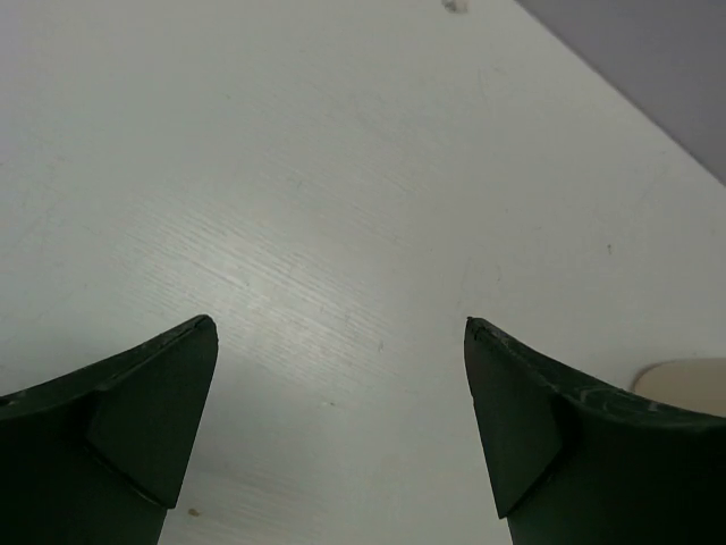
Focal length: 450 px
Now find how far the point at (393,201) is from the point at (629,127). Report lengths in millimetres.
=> 295 mm
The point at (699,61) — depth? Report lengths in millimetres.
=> 401 mm
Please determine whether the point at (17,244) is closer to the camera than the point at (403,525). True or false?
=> true
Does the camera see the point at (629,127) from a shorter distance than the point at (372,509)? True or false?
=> false
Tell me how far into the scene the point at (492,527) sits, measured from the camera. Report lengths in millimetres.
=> 327 mm
